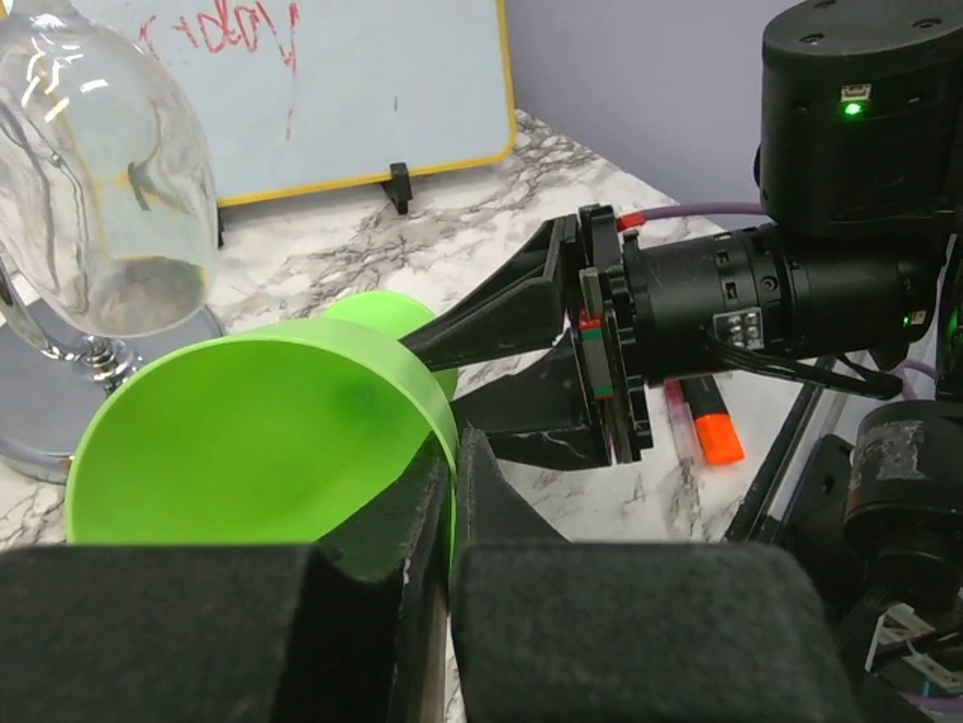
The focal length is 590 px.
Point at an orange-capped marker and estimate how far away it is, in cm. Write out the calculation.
Location: (716, 436)
Endpoints: (695, 426), (729, 414)
Size in pixels = √((729 - 695)² + (426 - 414)²) = 36 px
True size ≈ 2.6 cm
Distance = focal length × true size / size in pixels = 590 × 2.6 / 36 = 42.6 cm
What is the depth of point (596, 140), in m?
0.622
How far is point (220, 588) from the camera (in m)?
0.033
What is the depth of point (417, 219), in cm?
50.3
